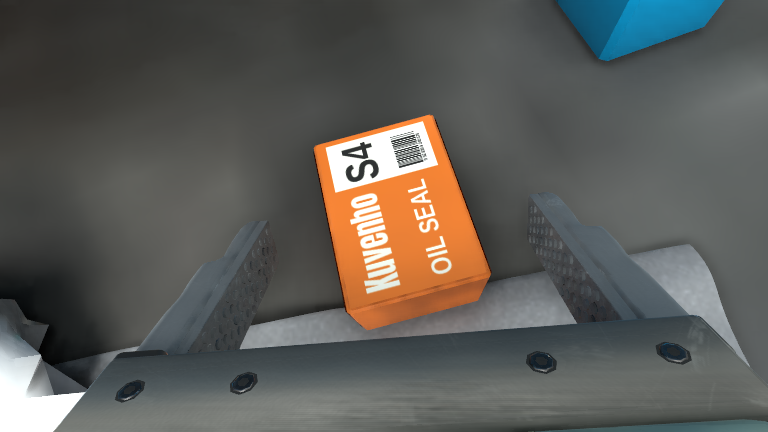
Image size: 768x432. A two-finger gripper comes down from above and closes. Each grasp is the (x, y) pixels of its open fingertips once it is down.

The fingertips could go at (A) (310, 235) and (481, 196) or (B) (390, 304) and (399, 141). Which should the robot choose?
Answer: A

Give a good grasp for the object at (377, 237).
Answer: [[318, 254], [481, 210]]

